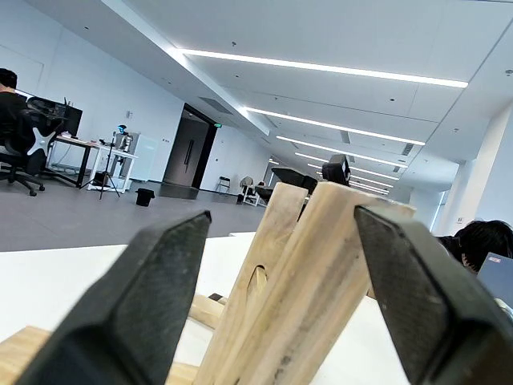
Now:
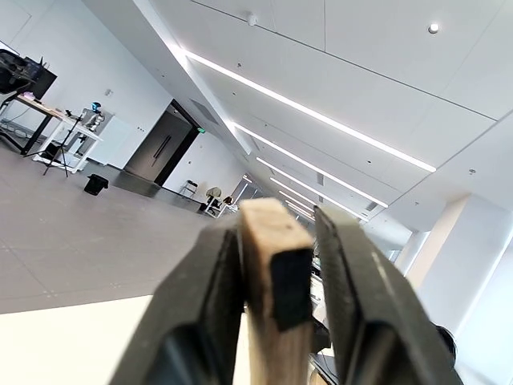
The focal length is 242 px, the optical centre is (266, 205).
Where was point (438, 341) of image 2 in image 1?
on the gripper
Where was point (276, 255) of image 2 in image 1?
moved
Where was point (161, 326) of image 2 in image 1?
on the gripper
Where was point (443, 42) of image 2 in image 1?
out of view
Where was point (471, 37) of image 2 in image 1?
out of view
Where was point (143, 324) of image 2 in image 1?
on the gripper
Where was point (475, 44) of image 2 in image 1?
out of view
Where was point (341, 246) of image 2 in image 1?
on the gripper
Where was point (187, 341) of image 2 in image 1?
on the gripper
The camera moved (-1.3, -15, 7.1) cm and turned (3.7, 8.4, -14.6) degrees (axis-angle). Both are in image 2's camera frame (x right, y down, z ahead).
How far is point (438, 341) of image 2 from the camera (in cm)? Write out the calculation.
Same point in image 1: it moves with the camera, so can't triangulate
Estimated depth ≈ 4.9 cm
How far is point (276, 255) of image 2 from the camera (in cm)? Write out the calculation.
Same point in image 1: it moved, so can't triangulate
Estimated depth ≈ 6.7 cm
